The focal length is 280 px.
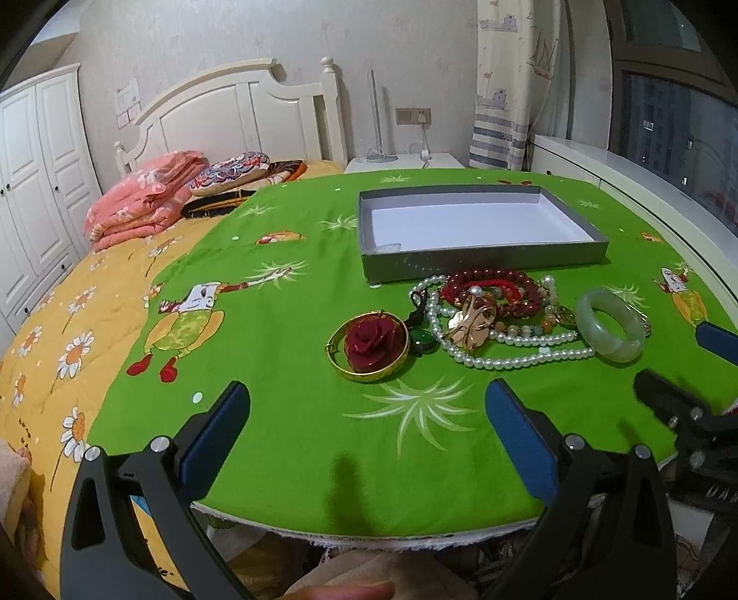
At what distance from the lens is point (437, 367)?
19.4 cm

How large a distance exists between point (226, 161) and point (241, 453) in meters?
1.316

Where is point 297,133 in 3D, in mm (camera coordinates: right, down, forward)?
(-361, -867, 1231)

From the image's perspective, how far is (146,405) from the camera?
0.595 ft

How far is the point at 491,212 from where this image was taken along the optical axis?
362 mm

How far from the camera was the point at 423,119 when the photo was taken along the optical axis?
47.06 inches

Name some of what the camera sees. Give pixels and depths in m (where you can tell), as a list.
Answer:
- gold brooch (470, 320): 0.205 m
- jade bangle (611, 330)
- yellow quilt (50, 323)
- pearl necklace (517, 362)
- empty grey tray (485, 263): 0.255 m
- green cloth (286, 415): 0.177 m

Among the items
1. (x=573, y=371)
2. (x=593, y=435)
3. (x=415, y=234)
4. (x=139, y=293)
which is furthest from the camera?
(x=139, y=293)

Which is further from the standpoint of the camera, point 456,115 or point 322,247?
point 456,115

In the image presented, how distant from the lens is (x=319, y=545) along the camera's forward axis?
0.118 meters

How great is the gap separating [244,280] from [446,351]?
0.228 m

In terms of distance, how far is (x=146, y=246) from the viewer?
90.8 cm

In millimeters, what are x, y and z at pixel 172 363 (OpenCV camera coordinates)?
(-183, 56, 217)

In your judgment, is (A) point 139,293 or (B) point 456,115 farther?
(B) point 456,115

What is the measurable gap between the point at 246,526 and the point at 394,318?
0.183 meters

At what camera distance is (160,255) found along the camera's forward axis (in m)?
0.804

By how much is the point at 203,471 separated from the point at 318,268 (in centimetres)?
25.0

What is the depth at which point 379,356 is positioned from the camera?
19.0 centimetres
